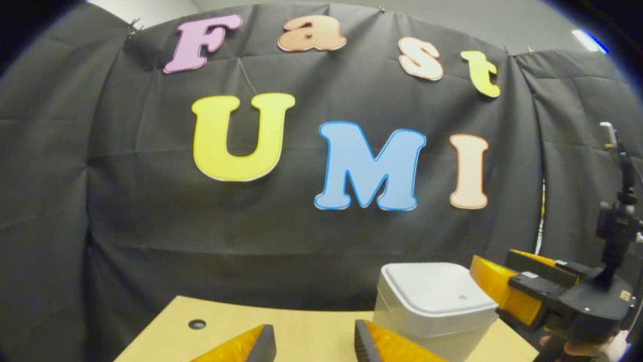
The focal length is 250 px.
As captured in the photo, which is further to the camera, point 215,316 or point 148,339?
point 215,316

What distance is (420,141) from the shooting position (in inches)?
31.09

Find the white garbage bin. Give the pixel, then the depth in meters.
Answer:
(427, 310), 0.289 meters

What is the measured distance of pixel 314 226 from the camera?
31.15 inches

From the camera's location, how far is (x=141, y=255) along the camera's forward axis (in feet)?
2.28

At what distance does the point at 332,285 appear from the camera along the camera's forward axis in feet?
2.60

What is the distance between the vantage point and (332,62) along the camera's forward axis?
2.581ft

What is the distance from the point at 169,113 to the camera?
72.9 cm

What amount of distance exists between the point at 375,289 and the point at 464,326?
1.846 feet

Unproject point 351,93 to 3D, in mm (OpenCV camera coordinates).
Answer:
(106, -348, 791)

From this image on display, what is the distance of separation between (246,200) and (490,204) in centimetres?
87.4

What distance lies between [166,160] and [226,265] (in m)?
0.48

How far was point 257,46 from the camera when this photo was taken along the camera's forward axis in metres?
0.78

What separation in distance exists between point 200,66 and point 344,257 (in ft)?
3.21

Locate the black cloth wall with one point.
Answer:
(307, 230)

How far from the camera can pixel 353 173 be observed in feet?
2.58

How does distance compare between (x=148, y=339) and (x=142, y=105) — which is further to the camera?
(x=142, y=105)

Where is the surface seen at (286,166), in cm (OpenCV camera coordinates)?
(-11.3, -5.7, 78.6)

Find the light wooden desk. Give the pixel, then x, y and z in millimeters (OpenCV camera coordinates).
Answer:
[292, 320], at (-94, 517, 668)
